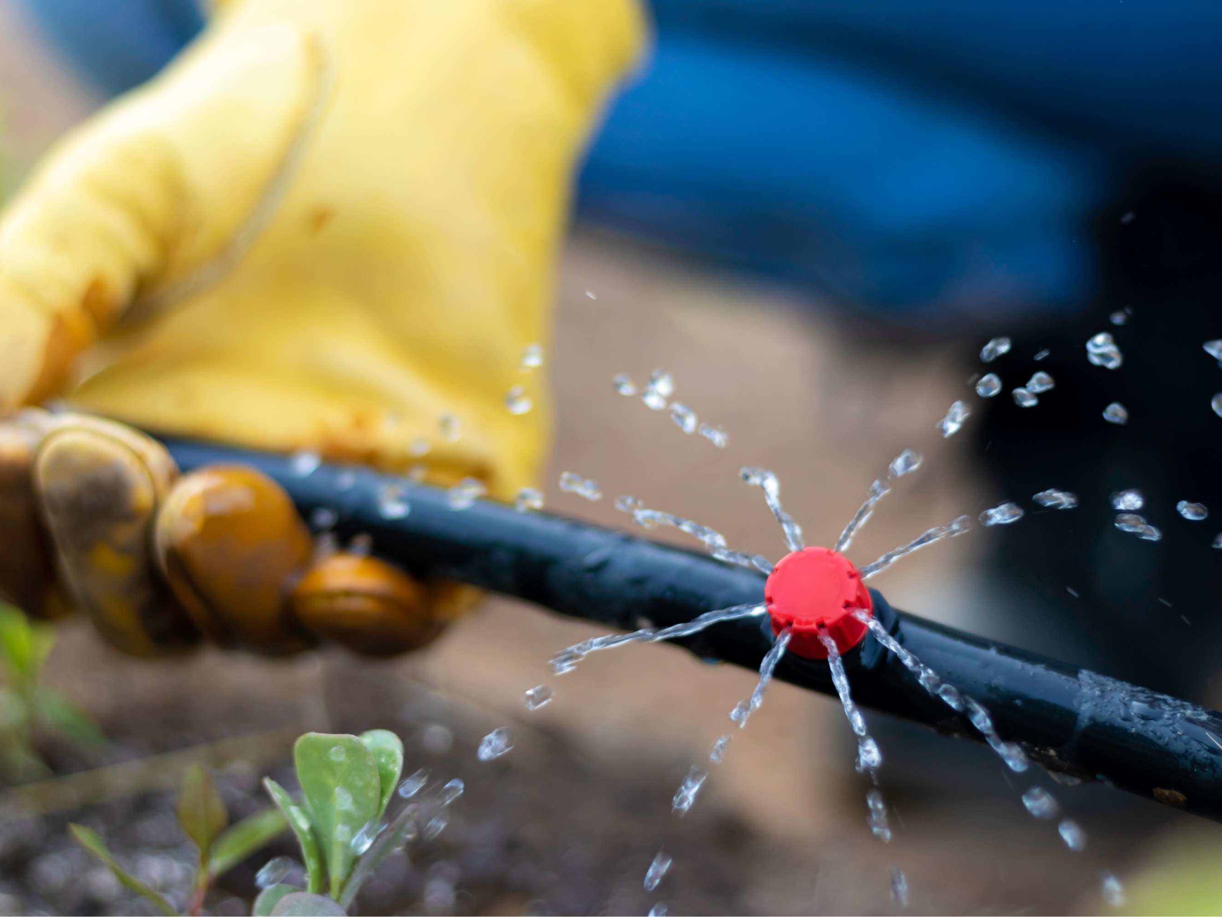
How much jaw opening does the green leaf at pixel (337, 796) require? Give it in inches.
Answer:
roughly 0.4in
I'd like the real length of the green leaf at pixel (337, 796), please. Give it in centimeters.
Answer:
roughly 2.1cm
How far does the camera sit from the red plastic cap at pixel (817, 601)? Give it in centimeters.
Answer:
roughly 20.5cm
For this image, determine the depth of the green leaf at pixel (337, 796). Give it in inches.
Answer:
roughly 7.7in
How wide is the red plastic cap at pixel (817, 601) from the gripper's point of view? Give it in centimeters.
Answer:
roughly 1.6cm
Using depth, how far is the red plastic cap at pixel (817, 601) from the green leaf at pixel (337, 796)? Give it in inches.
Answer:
roughly 2.8in
